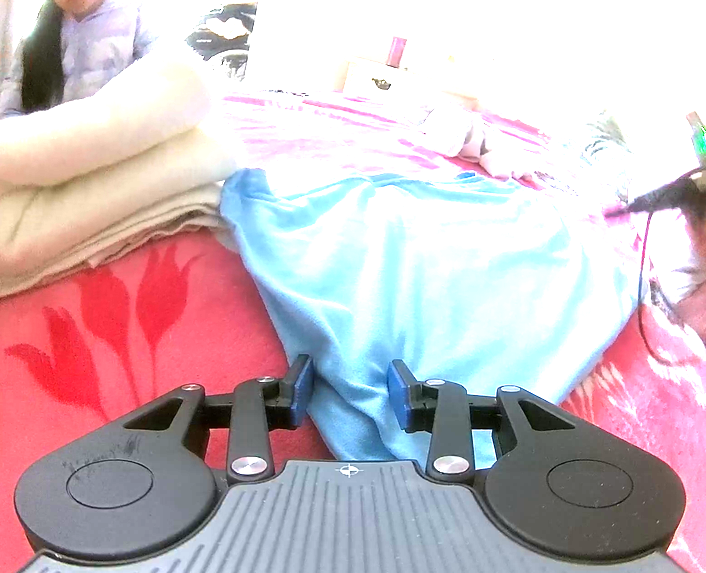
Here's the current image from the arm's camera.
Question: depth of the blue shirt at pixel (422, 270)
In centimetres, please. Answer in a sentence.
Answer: Its depth is about 23.0 centimeters.

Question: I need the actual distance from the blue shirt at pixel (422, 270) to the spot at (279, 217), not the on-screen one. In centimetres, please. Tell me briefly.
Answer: roughly 10.8 centimeters

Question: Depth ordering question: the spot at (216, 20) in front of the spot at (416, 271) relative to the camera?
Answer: No.

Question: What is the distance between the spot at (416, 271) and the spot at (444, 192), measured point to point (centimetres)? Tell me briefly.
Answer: 17.7 centimeters

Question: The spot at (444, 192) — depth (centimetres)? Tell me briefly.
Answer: 36.3 centimeters, roughly.

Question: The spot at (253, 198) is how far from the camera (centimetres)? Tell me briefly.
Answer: 24.3 centimeters from the camera.

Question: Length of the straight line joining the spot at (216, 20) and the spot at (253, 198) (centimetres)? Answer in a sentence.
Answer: It comes to 182.9 centimeters.

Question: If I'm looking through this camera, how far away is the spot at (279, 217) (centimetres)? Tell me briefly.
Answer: Depth: 24.0 centimeters.

